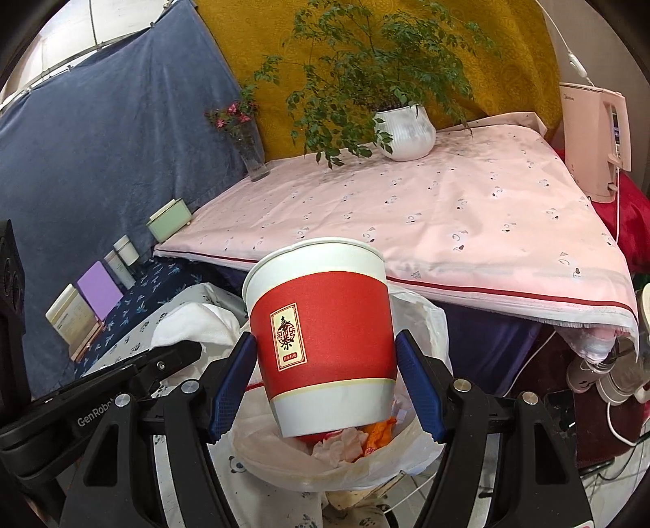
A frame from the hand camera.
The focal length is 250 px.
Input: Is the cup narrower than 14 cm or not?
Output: Yes
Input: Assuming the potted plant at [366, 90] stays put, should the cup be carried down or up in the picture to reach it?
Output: up
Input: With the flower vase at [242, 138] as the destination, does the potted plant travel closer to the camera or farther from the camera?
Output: farther
